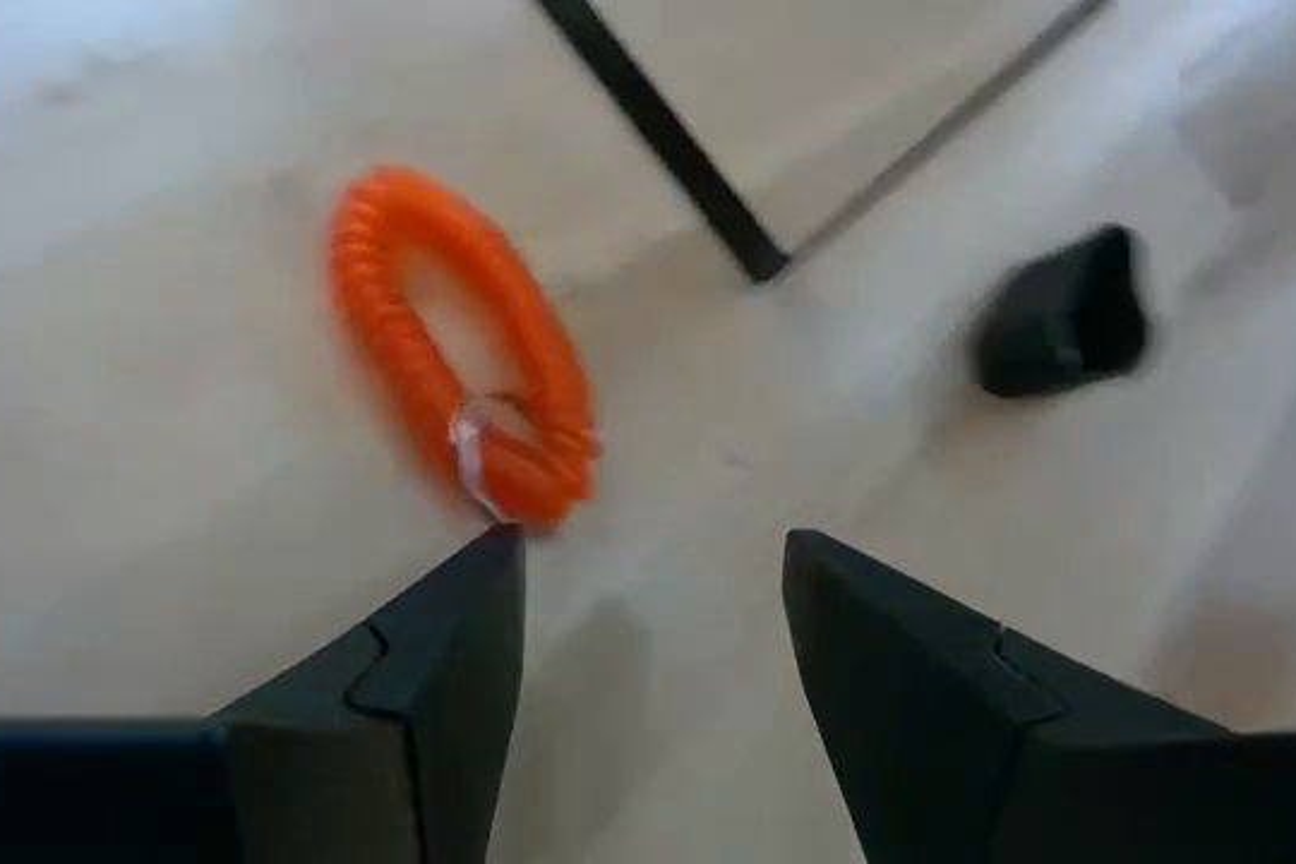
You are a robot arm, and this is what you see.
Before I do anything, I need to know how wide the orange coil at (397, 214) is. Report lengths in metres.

0.029 meters

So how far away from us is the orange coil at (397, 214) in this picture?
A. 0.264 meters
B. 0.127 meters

B

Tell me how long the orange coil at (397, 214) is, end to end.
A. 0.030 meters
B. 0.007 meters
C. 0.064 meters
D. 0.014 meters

C

